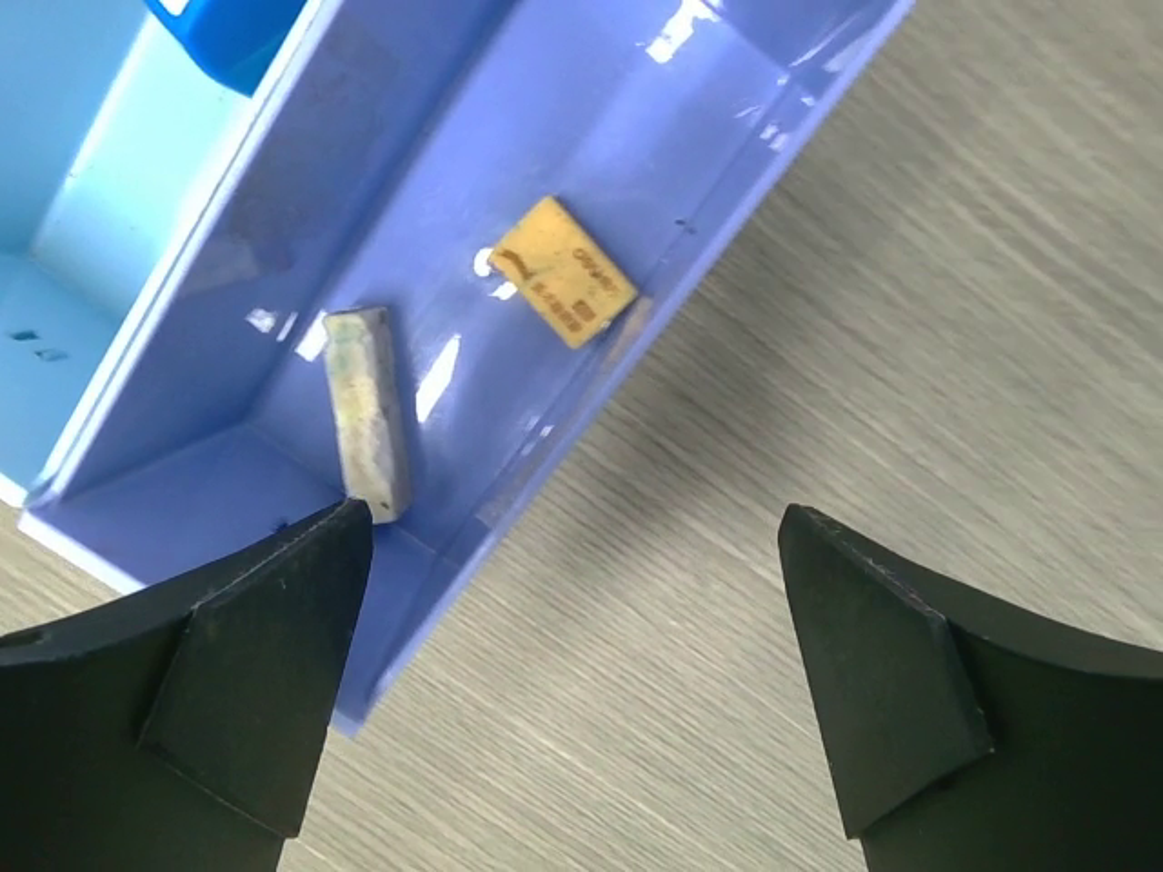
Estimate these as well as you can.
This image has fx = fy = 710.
How wide is the grey-white block located at (367,427) from the gripper's point of view (cm)?
=> 1.7 centimetres
Tell me the actual length of the grey-white block located at (367,427).
1) 5.4 centimetres
2) 3.1 centimetres
=> 1
nearer the camera? the blue wedge or the beige block located at (564,273)
1) the beige block
2) the blue wedge
=> 2
